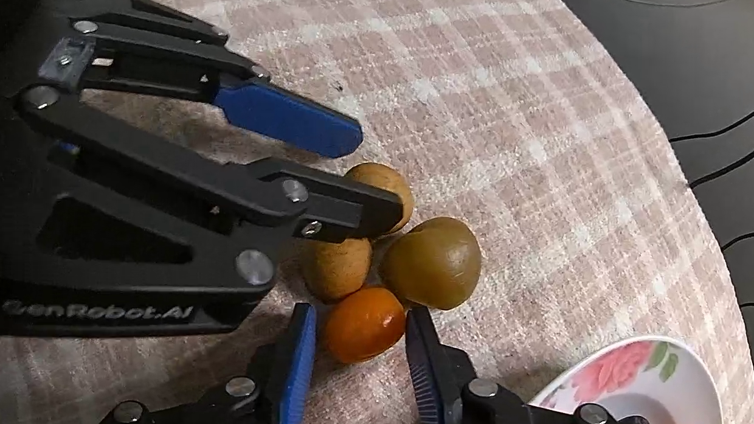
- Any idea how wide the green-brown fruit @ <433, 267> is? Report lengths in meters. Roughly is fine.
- 0.03 meters
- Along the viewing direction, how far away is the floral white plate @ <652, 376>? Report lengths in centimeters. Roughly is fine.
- 11 centimeters
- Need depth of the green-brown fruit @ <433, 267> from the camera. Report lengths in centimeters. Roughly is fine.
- 12 centimeters
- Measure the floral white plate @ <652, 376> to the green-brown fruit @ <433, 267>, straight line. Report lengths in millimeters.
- 115 millimeters
